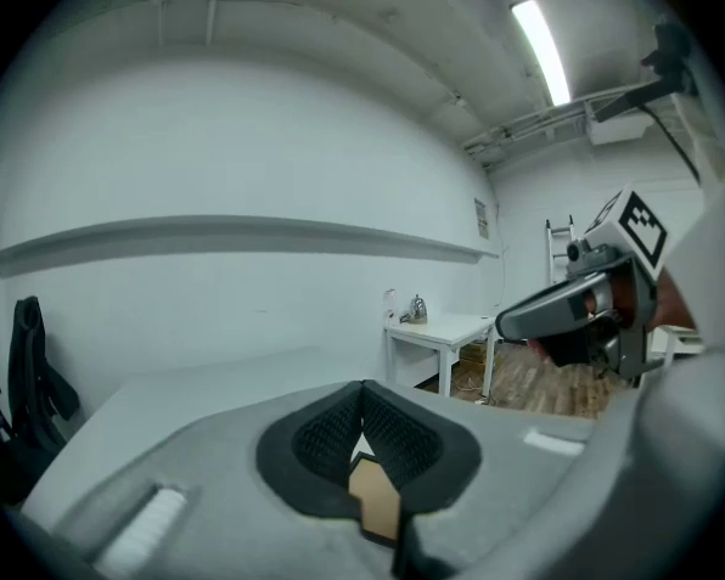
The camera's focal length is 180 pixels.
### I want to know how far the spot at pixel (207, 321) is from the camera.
629 mm

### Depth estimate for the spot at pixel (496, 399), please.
1226 mm

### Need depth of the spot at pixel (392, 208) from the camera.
1167 mm

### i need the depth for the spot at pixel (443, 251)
1564 mm

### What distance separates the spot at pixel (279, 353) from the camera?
790 mm

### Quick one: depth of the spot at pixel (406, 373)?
1347 mm

